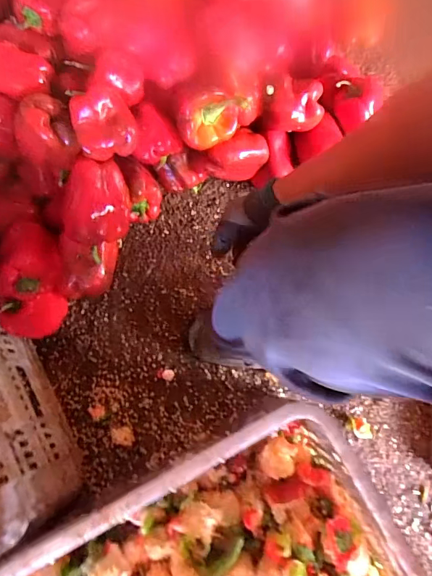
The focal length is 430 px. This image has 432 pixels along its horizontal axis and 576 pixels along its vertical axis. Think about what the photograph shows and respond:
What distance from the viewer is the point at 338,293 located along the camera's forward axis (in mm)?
231

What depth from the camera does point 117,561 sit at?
0.513 metres

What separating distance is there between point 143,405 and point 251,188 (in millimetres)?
432

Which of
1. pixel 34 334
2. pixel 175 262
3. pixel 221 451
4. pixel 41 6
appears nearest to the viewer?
pixel 221 451

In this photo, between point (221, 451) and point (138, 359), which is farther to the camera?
point (138, 359)

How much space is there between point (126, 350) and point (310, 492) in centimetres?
35.8

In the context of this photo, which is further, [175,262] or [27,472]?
[175,262]

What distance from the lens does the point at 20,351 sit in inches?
28.37

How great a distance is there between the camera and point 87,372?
739 mm

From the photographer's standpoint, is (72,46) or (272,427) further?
(72,46)

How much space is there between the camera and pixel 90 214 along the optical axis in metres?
0.623

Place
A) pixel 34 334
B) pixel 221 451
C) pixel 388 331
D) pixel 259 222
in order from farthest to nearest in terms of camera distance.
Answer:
1. pixel 34 334
2. pixel 259 222
3. pixel 221 451
4. pixel 388 331

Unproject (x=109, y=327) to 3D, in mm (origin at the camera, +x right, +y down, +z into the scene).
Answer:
(-186, 66, 750)

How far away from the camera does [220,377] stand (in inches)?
28.44

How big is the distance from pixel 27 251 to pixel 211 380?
0.353 meters

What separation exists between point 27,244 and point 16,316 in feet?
0.386

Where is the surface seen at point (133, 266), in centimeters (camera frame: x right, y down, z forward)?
(-15.0, -4.1, 77.7)

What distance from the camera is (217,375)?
724 mm

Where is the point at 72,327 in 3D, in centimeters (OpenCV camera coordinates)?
(-25.4, 6.6, 76.2)

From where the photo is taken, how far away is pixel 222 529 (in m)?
0.540

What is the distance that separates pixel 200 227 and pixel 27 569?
53.6 centimetres

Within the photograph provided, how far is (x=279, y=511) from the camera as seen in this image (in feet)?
1.786

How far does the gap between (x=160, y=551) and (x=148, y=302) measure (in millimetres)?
370
